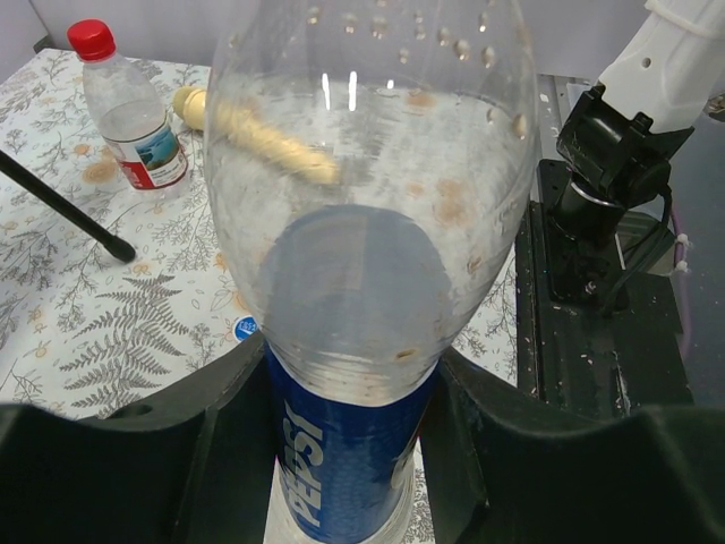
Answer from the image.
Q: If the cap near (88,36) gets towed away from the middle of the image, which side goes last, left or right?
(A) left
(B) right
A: (B) right
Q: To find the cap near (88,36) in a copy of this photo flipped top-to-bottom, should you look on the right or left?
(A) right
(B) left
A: (B) left
